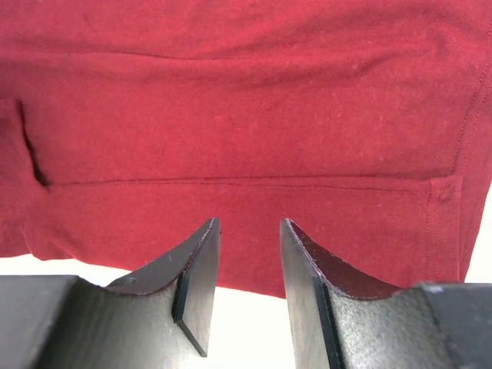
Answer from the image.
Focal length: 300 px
need to line the fingers up with the maroon cloth at 156,117, which way, left or right?
From what I can see, left.
If I'm looking through this camera, how far away is the maroon cloth at 156,117? Round it.
Close to 0.27 metres.
